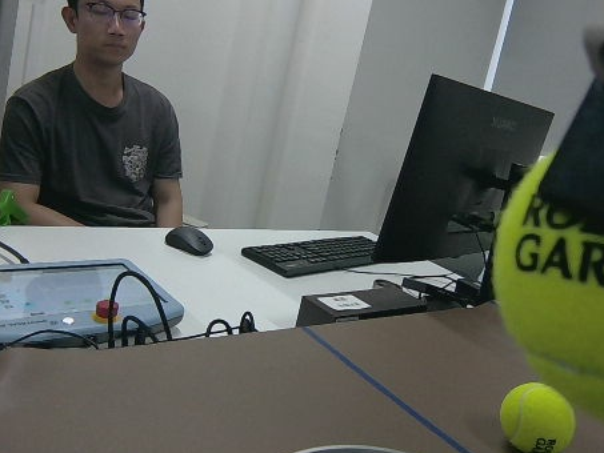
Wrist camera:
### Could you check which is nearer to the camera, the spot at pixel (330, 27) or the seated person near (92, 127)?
The seated person near (92, 127) is closer to the camera.

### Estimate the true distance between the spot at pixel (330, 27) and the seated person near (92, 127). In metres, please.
That's roughly 1.168 m.

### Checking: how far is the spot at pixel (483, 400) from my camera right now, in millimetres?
It's 691 mm away.

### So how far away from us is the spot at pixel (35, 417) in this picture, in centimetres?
It's about 50.1 cm away.

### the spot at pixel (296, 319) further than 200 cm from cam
Nope

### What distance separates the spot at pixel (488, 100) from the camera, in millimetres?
About 1055 mm.

